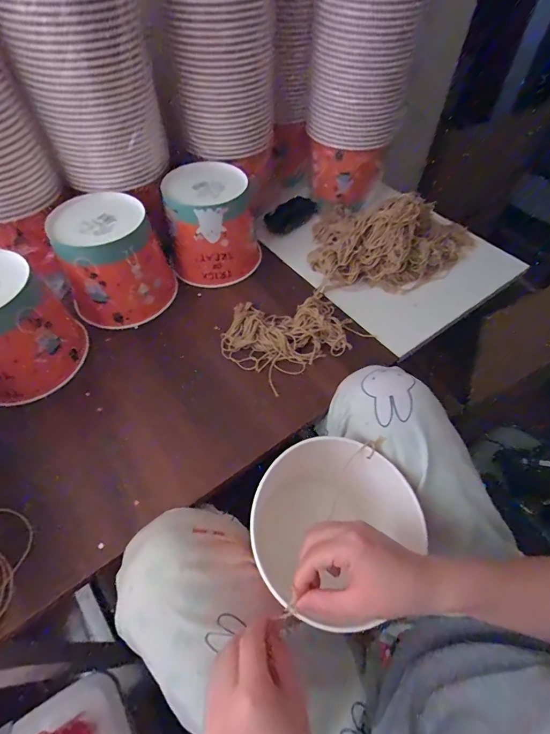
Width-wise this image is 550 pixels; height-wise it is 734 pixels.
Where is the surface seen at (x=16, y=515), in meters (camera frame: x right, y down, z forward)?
(-0.293, 0.168, 0.423)

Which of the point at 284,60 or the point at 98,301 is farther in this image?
the point at 284,60

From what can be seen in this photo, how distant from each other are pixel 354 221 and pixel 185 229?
0.31m

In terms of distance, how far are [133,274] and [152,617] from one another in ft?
1.39

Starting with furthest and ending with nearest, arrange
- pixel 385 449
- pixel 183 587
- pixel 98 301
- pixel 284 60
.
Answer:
pixel 284 60 → pixel 98 301 → pixel 385 449 → pixel 183 587

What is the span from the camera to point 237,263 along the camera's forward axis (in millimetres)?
637

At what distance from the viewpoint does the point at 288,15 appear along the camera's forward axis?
59.2 centimetres

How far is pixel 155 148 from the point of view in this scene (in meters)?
0.55

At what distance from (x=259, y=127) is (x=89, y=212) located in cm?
30.7

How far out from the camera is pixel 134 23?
0.44 metres

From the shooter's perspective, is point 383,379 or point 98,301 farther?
point 98,301

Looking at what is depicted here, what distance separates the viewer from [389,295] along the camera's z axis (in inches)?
25.88

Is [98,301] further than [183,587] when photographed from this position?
Yes

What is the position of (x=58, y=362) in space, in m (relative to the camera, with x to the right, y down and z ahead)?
(-0.292, -0.005, 0.503)

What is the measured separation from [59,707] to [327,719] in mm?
620

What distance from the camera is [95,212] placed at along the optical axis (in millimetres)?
545

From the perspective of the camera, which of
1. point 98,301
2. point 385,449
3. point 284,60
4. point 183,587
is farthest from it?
point 284,60

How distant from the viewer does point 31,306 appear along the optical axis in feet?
1.49

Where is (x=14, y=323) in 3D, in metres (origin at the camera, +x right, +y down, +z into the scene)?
(-0.308, -0.052, 0.441)

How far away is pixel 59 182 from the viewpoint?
542 mm

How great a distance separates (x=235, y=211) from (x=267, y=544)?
19.35 inches

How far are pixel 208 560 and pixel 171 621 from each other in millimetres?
54

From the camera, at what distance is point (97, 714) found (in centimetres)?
65.5
